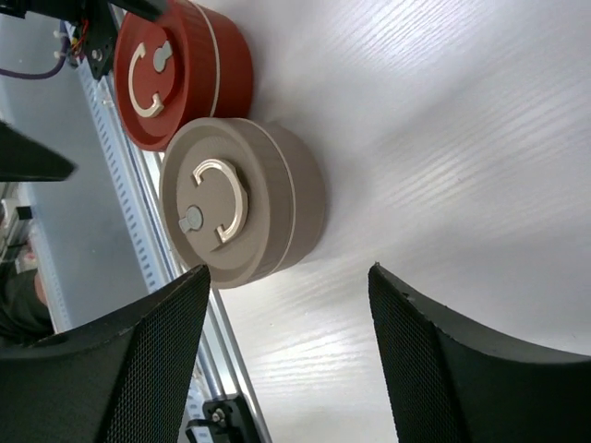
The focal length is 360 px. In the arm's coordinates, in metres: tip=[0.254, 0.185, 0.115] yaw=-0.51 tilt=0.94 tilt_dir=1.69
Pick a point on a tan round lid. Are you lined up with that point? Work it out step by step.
Tan round lid: pixel (243, 194)
Going straight down, the gripper lands at: (389, 237)
Offset right in the image ≈ -0.069 m
Offset up in the image ≈ 0.027 m
Image right, in the arm's axes = (cos(yaw), sin(yaw)) = (cos(-0.51), sin(-0.51)) = (0.873, -0.488)
Image up, in the arm's axes = (-sin(yaw), cos(yaw)) = (0.488, 0.873)
Move = offset right × image right + offset up × image up = -0.069 × (0.873, -0.488) + 0.027 × (0.488, 0.873) = (-0.047, 0.057) m
New position = tip + move = (0.254, 0.185) + (-0.047, 0.057) = (0.207, 0.242) m
Distance to move = √((-0.047)² + 0.057²) = 0.074 m
Lined up (within 0.02 m)? 0.074 ≥ 0.02, so no
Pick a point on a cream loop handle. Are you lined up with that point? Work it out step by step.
Cream loop handle: pixel (154, 110)
Going straight down, the gripper lands at: (389, 237)
Offset right in the image ≈ -0.167 m
Offset up in the image ≈ 0.085 m
Image right, in the arm's axes = (cos(yaw), sin(yaw)) = (cos(-0.51), sin(-0.51)) = (0.873, -0.488)
Image up, in the arm's axes = (-sin(yaw), cos(yaw)) = (0.488, 0.873)
Move = offset right × image right + offset up × image up = -0.167 × (0.873, -0.488) + 0.085 × (0.488, 0.873) = (-0.104, 0.156) m
New position = tip + move = (0.254, 0.185) + (-0.104, 0.156) = (0.150, 0.341) m
Distance to move = √((-0.104)² + 0.156²) = 0.187 m
Lined up (within 0.02 m)? 0.187 ≥ 0.02, so no
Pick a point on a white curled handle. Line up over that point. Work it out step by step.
White curled handle: pixel (226, 234)
Going straight down, the gripper lands at: (389, 237)
Offset right in the image ≈ -0.085 m
Offset up in the image ≈ 0.000 m
Image right, in the arm's axes = (cos(yaw), sin(yaw)) = (cos(-0.51), sin(-0.51)) = (0.873, -0.488)
Image up, in the arm's axes = (-sin(yaw), cos(yaw)) = (0.488, 0.873)
Move = offset right × image right + offset up × image up = -0.085 × (0.873, -0.488) + 0.000 × (0.488, 0.873) = (-0.074, 0.041) m
New position = tip + move = (0.254, 0.185) + (-0.074, 0.041) = (0.180, 0.226) m
Distance to move = √((-0.074)² + 0.041²) = 0.085 m
Already lined up (within 0.02 m)? 0.085 ≥ 0.02, so no
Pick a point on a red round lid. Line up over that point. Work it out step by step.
Red round lid: pixel (183, 66)
Going straight down, the gripper lands at: (389, 237)
Offset right in the image ≈ -0.136 m
Offset up in the image ≈ 0.113 m
Image right, in the arm's axes = (cos(yaw), sin(yaw)) = (cos(-0.51), sin(-0.51)) = (0.873, -0.488)
Image up, in the arm's axes = (-sin(yaw), cos(yaw)) = (0.488, 0.873)
Move = offset right × image right + offset up × image up = -0.136 × (0.873, -0.488) + 0.113 × (0.488, 0.873) = (-0.064, 0.165) m
New position = tip + move = (0.254, 0.185) + (-0.064, 0.165) = (0.190, 0.350) m
Distance to move = √((-0.064)² + 0.165²) = 0.177 m
Already lined up (within 0.02 m)? 0.177 ≥ 0.02, so no
